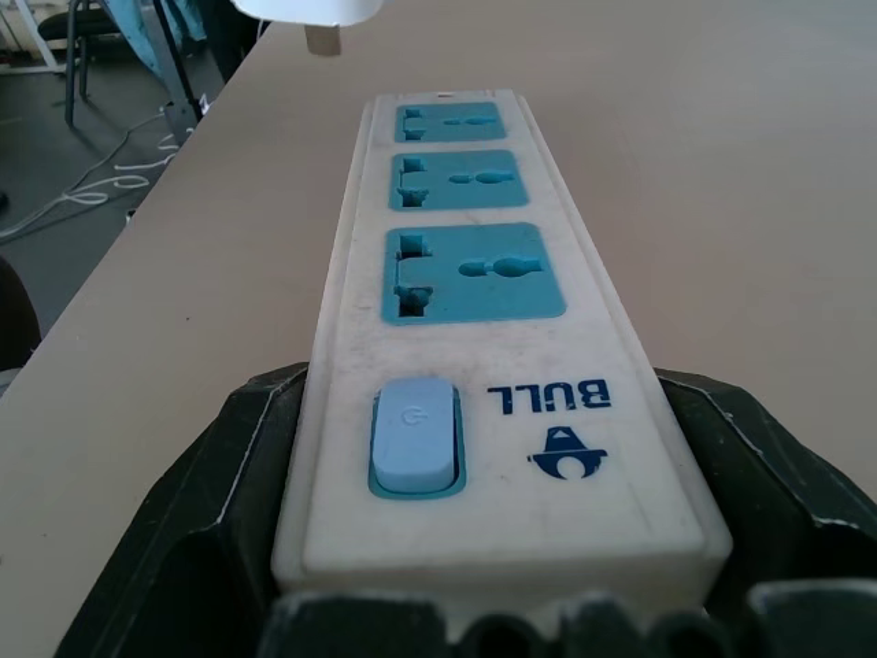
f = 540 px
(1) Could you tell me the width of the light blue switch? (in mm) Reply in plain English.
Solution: Looks like 11mm.
